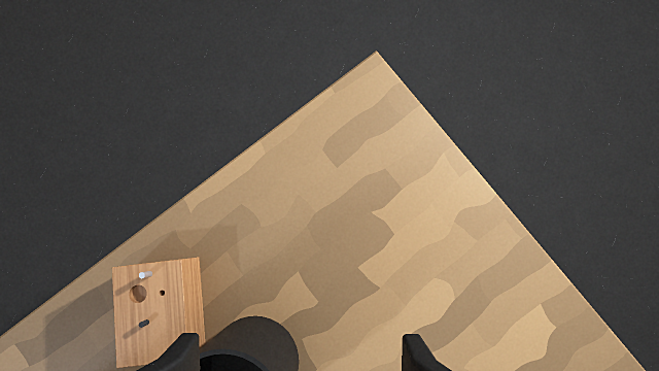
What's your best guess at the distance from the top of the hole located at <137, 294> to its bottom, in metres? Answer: 0.007 m
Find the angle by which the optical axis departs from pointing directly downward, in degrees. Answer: 7°
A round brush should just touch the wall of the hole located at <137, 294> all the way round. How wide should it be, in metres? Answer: 0.014 m
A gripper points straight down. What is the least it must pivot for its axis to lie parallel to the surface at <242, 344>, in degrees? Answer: 0°
